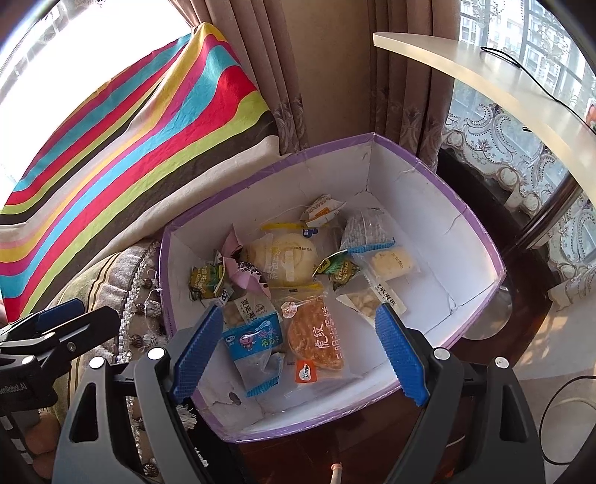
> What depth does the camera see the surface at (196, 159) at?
25.6 cm
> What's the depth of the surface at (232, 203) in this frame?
27.6 cm
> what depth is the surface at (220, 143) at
26.4 cm
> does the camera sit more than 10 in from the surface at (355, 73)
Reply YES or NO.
YES
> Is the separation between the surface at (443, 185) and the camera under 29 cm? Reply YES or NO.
YES
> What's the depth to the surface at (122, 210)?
24.4 cm
